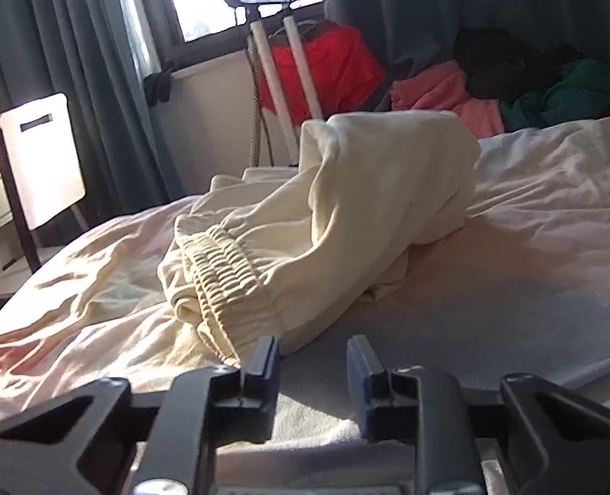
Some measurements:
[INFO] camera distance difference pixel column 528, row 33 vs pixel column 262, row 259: 1.10m
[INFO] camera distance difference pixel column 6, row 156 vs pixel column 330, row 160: 0.83m
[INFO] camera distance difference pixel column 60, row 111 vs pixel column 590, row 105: 0.37m
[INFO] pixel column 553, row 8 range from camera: 1.45m
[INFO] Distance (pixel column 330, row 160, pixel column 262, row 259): 0.10m
